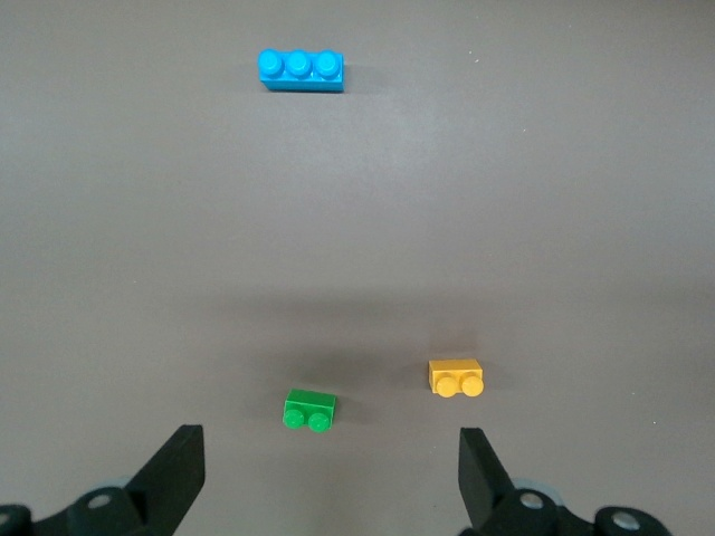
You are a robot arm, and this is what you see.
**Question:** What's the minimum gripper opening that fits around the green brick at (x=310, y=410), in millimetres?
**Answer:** 46 millimeters

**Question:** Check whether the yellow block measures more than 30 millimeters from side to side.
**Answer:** yes

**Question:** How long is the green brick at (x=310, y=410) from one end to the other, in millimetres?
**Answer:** 65 millimeters

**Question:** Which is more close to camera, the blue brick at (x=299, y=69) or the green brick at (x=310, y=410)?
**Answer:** the blue brick

